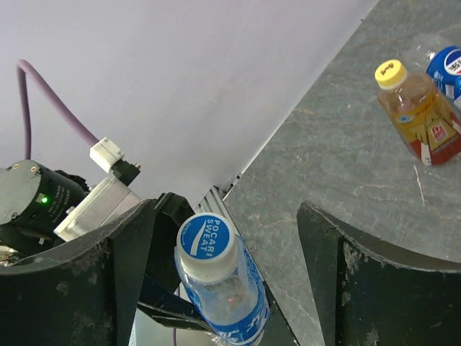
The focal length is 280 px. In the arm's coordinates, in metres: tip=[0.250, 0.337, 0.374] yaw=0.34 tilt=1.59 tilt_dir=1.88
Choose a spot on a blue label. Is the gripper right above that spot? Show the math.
Blue label: at (205, 233)
Spot straight below the gripper: (442, 322)
Error right in the picture ≈ -0.008 m
Error up in the picture ≈ -0.014 m, ignoring height (the point only appears above the landing spot because of the viewpoint)
Picture right, in the arm's axes = (cos(yaw), sin(yaw)) = (cos(0.34), sin(0.34)) = (0.943, 0.333)
Picture up, in the arm's axes = (-sin(yaw), cos(yaw)) = (-0.333, 0.943)
Move = error right × picture right + error up × picture up = -0.008 × (0.943, 0.333) + (-0.014) × (-0.333, 0.943) = (-0.003, -0.016) m
Goal = tip + move = (0.250, 0.337) + (-0.003, -0.016) = (0.247, 0.321) m
Distance to move = √((-0.003)² + (-0.016)²) = 0.016 m
Lined up (within 0.02 m)? 0.016 < 0.02, so yes
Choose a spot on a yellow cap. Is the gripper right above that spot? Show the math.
Yellow cap: at (391, 73)
Spot straight below the gripper: (442, 322)
Error right in the picture ≈ 0.102 m, ignoring height (the point only appears left of the landing spot because of the viewpoint)
Error up in the picture ≈ 0.209 m
Picture right, in the arm's axes = (cos(yaw), sin(yaw)) = (cos(0.34), sin(0.34)) = (0.943, 0.333)
Picture up, in the arm's axes = (-sin(yaw), cos(yaw)) = (-0.333, 0.943)
Move = error right × picture right + error up × picture up = 0.102 × (0.943, 0.333) + 0.209 × (-0.333, 0.943) = (0.027, 0.231) m
Goal = tip + move = (0.250, 0.337) + (0.027, 0.231) = (0.277, 0.568) m
Distance to move = √(0.027² + 0.231²) = 0.233 m
Lined up (within 0.02 m)? 0.233 ≥ 0.02, so no
